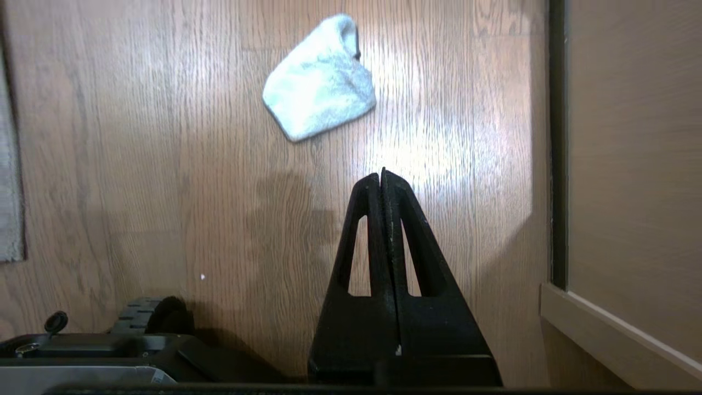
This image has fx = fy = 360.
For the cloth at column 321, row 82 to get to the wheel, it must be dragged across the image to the left.
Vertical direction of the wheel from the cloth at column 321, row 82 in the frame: down
